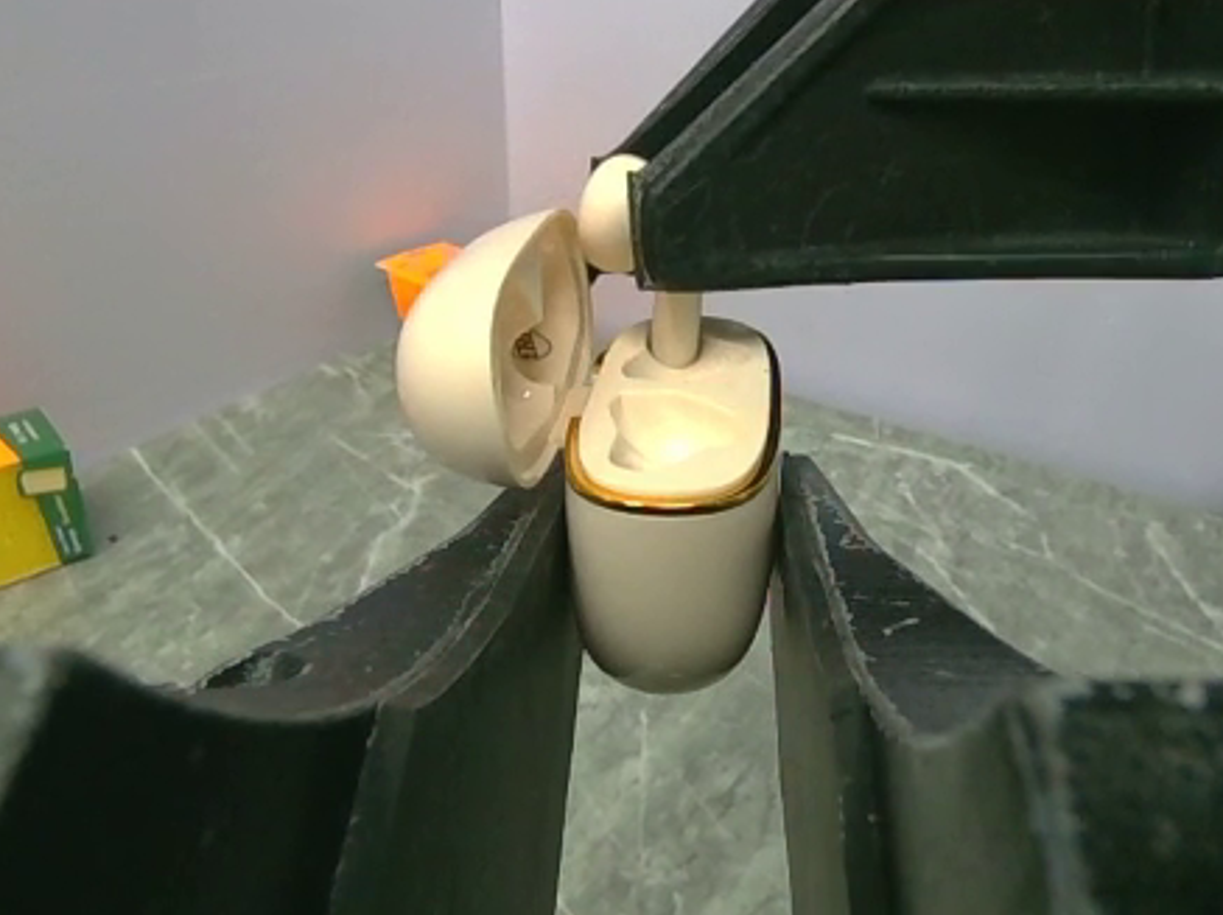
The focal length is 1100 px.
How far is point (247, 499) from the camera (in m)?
0.693
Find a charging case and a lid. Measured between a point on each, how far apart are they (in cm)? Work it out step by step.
Charging case: at (667, 449), depth ≈ 11.9 cm
Lid: at (493, 345), depth ≈ 10.8 cm
Difference across the image ≈ 2.0 cm
Depth difference = 11.9 − 10.8 = 1.1 cm
Total distance = √(difference across the image² + depth difference²) = √(2.0² + 1.1²) = 2.3 cm
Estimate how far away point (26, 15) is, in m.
0.623
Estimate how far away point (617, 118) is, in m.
0.903
